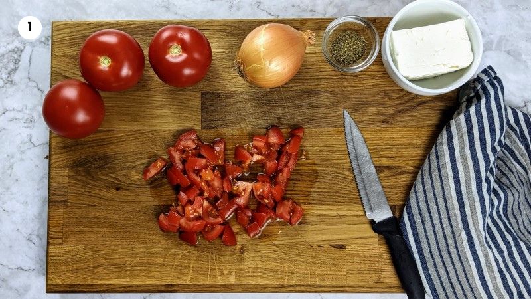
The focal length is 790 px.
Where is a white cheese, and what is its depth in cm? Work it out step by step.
Position in the image: (431, 50)
Edge pixels: (392, 56), (469, 43)
Apparent size = sqrt((469 - 392)^2 + (56 - 43)^2) = 78 px
Real size ≈ 8.5 cm
Depth = focal length * real size / apparent size = 790 * 8.5 / 78 = 86.1 cm
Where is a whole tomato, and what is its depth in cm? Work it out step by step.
Position in the image: (111, 60)
Edge pixels: (81, 49), (143, 71)
Apparent size = sqrt((143 - 81)^2 + (71 - 49)^2) = 66 px
Real size ≈ 7.0 cm
Depth = focal length * real size / apparent size = 790 * 7.0 / 66 = 83.8 cm
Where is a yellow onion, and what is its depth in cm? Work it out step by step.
Position in the image: (272, 54)
Edge pixels: (239, 73), (312, 31)
Apparent size = sqrt((312 - 239)^2 + (73 - 31)^2) = 84 px
Real size ≈ 9.1 cm
Depth = focal length * real size / apparent size = 790 * 9.1 / 84 = 85.6 cm
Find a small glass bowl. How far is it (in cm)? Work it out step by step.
Position in the image: (361, 30)
Edge pixels: (326, 28), (377, 54)
Apparent size = sqrt((377 - 326)^2 + (54 - 28)^2) = 57 px
Real size ≈ 6.5 cm
Depth = focal length * real size / apparent size = 790 * 6.5 / 57 = 90.1 cm
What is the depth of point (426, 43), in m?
0.862
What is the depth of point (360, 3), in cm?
97.9
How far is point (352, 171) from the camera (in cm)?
91.3
